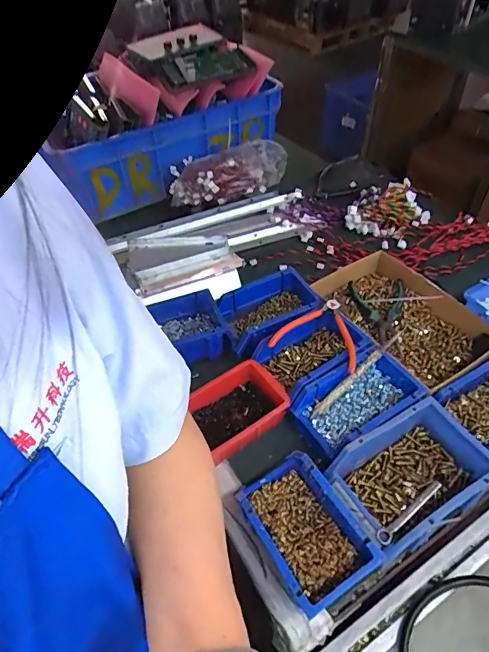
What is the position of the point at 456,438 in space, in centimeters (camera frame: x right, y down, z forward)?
(27.0, 14.4, 56.2)

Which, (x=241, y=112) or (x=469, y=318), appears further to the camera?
(x=241, y=112)

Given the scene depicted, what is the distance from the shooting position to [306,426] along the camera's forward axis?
61.6cm

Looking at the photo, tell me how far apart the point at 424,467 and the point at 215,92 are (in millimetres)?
963

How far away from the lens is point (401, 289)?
770 millimetres

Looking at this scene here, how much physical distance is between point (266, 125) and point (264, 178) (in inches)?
8.78

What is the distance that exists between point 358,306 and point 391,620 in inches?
17.46

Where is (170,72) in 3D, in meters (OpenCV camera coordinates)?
(-0.187, -0.643, 1.115)

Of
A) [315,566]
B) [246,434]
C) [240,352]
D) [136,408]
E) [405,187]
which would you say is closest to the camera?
[136,408]

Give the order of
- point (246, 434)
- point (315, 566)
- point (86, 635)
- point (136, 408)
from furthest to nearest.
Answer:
1. point (246, 434)
2. point (315, 566)
3. point (136, 408)
4. point (86, 635)

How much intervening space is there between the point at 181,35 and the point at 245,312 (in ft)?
2.924

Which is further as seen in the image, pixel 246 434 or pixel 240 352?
pixel 240 352

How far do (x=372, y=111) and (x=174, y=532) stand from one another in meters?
2.422

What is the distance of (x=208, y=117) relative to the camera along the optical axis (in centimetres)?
109.5

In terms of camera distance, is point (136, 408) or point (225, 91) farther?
point (225, 91)

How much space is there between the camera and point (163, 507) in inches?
11.97

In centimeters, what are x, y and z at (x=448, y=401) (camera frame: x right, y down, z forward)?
(28.2, 10.4, 60.8)

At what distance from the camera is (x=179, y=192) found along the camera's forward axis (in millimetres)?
1063

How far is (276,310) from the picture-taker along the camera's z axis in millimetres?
759

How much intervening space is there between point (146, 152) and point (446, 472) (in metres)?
0.972

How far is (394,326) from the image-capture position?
2.386ft

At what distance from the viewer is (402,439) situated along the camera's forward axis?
1.941 ft

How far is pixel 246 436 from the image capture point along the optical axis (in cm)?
59.7
